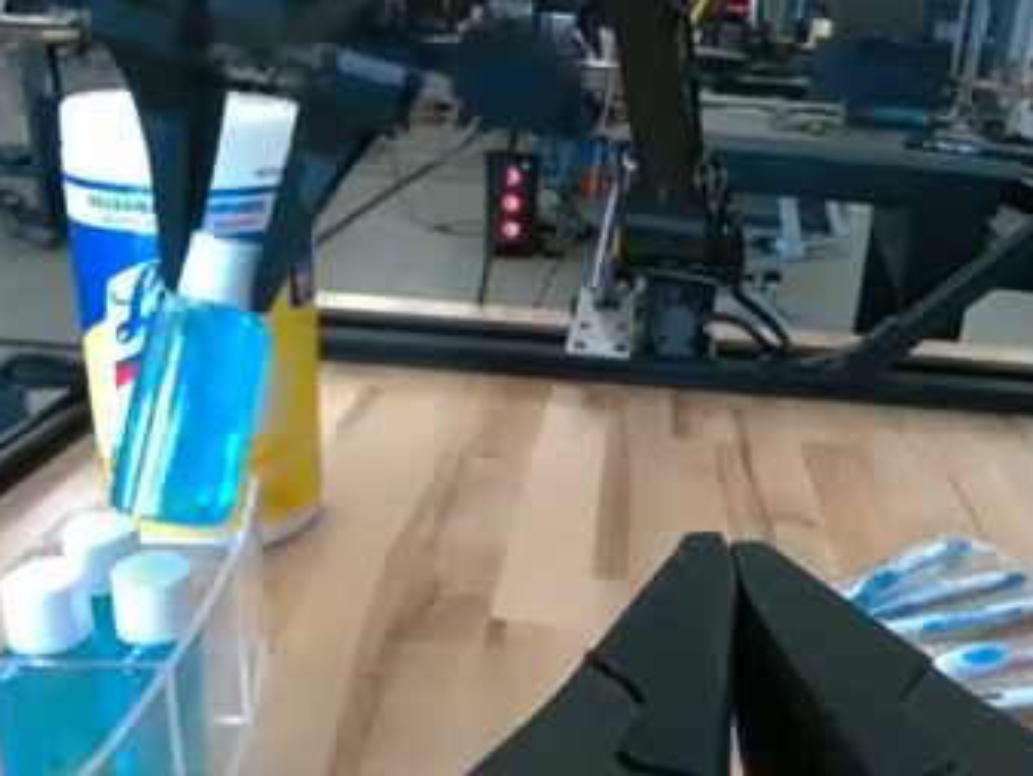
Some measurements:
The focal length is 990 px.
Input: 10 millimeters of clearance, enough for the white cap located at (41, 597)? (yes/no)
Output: no
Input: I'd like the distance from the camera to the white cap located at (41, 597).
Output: 290 millimeters
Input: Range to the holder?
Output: 327 millimeters
